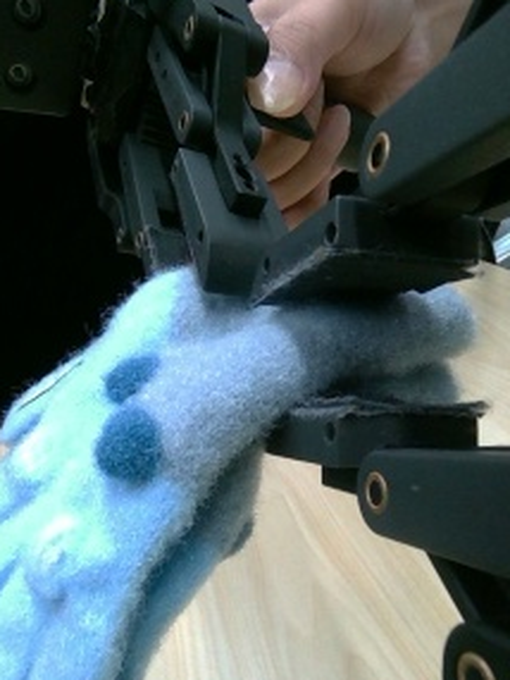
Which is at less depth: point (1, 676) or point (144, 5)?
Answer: It's point (1, 676).
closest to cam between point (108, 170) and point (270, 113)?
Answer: Looks like point (270, 113).
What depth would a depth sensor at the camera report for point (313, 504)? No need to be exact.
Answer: Roughly 30 centimeters.
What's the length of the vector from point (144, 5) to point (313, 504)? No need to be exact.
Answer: Roughly 24 centimeters.
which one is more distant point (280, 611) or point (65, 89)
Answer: Point (280, 611) is deeper.
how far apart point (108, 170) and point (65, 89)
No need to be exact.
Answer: I'd say 3 centimeters.
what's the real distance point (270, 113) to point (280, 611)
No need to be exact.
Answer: Somewhere around 22 centimeters.
